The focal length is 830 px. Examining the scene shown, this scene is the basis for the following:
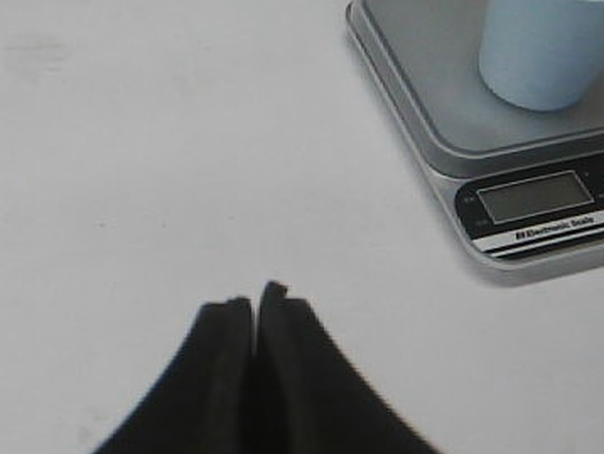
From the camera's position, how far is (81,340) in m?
0.378

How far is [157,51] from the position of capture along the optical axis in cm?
49.6

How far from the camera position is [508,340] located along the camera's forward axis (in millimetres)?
397

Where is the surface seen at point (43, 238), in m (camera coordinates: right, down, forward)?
(-0.129, 0.006, 0.409)

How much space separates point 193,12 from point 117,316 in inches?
8.77

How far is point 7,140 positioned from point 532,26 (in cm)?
27.8

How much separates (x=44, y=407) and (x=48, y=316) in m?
0.045

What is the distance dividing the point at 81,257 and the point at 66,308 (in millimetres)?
29

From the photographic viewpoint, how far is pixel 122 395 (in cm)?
36.5

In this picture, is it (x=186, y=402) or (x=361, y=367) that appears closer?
(x=186, y=402)

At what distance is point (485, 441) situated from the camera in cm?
36.7

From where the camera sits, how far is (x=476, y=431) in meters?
0.369

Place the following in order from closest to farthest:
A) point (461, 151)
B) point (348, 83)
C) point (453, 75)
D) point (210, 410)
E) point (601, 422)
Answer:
point (210, 410), point (601, 422), point (461, 151), point (453, 75), point (348, 83)

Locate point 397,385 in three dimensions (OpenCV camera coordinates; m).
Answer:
(0.042, 0.070, 0.379)

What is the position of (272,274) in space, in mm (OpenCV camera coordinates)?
(-15, 23, 408)

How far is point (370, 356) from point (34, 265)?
16.7 centimetres

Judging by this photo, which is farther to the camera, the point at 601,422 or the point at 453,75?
the point at 453,75

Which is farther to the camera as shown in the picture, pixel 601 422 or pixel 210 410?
pixel 601 422

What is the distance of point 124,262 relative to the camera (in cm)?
40.5

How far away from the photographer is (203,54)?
19.55 inches

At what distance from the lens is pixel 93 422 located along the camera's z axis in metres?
0.357

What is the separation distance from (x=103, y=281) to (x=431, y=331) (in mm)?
157

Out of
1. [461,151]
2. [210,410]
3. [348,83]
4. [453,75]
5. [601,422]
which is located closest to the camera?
[210,410]
